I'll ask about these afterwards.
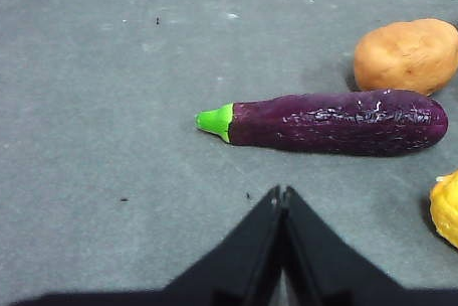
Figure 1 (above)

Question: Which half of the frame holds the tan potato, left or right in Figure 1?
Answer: right

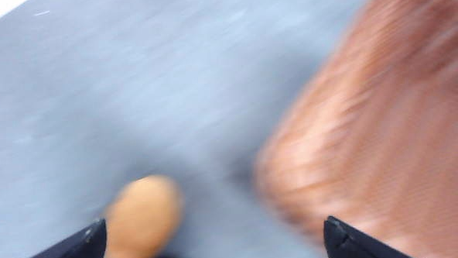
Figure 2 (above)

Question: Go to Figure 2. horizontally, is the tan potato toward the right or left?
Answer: left

